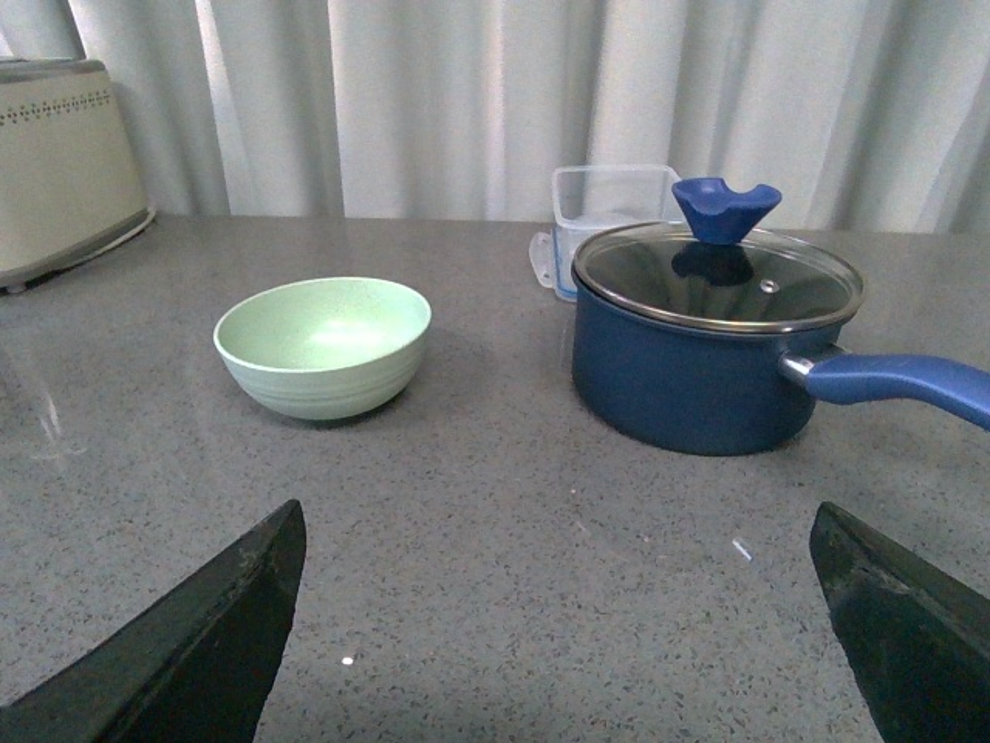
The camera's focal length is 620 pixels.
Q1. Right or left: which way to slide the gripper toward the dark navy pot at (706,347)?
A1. Right.

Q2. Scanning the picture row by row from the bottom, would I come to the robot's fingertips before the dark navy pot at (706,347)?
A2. Yes.

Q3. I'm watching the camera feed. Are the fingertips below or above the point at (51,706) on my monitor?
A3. Above.

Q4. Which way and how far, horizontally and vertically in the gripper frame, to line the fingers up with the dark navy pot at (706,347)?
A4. Right by 10.1 cm and down by 7.6 cm.

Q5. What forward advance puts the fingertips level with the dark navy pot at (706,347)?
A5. 20.9 cm.

